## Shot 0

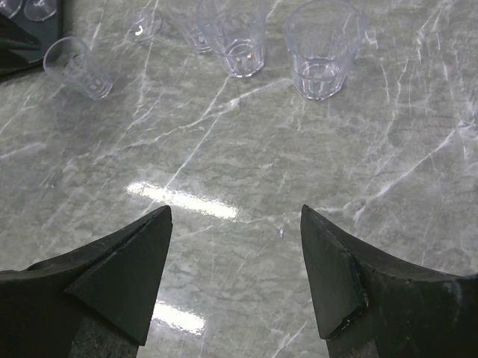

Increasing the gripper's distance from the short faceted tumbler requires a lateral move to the right.
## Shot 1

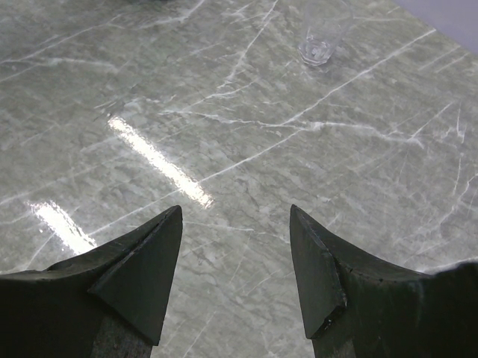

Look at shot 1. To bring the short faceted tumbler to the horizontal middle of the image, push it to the left.
